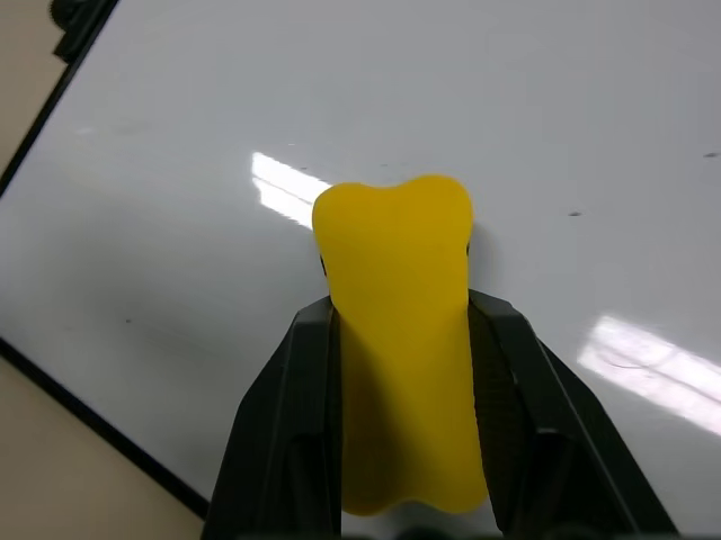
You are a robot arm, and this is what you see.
**Out of the spot at pixel x=455, y=367 and the spot at pixel x=482, y=277, which is closer in?
A) the spot at pixel x=482, y=277
B) the spot at pixel x=455, y=367**
B

**Of the two, the spot at pixel x=499, y=263 and the spot at pixel x=212, y=104, which is closest to the camera?
A) the spot at pixel x=499, y=263
B) the spot at pixel x=212, y=104**
A

**Estimate the distance between the camera and the spot at pixel x=633, y=392.
A) 19.6 centimetres
B) 9.9 centimetres
C) 38.6 centimetres**
B

**Is distance camera to the spot at pixel x=154, y=425 smaller than 20 centimetres?
A) No
B) Yes**
B

**Judging from the image, how far is the spot at pixel x=212, y=104 from the spot at pixel x=154, y=425?
A) 16.3 centimetres
B) 3.2 centimetres
C) 5.5 centimetres
D) 9.5 centimetres**
D

**Give me the depth of the spot at pixel x=455, y=419.
A) 5.9 centimetres
B) 8.5 centimetres
C) 12.2 centimetres
D) 17.7 centimetres**
B

**Measure the straight-line distance from the spot at pixel x=455, y=419 to the spot at pixel x=482, y=277.
A) 3.9 centimetres
B) 14.5 centimetres
C) 7.5 centimetres**
A

**How far is the spot at pixel x=499, y=263 away from the spot at pixel x=455, y=367?
A) 1.3 centimetres
B) 3.5 centimetres
C) 0.8 centimetres
D) 2.2 centimetres**
B

